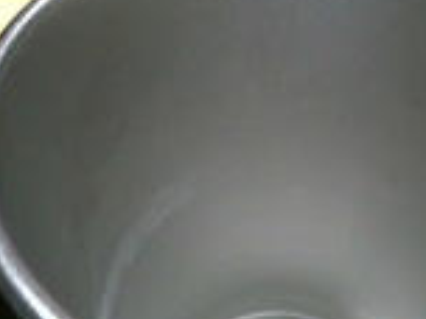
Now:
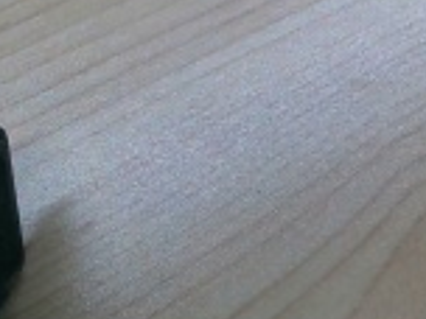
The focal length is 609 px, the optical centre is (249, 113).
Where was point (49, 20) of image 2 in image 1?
out of view
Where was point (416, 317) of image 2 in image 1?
out of view
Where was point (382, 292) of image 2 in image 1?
out of view
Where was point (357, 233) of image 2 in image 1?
out of view
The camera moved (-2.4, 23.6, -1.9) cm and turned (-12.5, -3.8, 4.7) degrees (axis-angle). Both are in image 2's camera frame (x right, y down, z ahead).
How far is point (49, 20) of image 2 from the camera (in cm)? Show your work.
Same point in image 1: out of view, so can't triangulate
Estimated depth ~ 11.7 cm
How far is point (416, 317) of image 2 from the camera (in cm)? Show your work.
Same point in image 1: out of view, so can't triangulate
Estimated depth ~ 9.2 cm
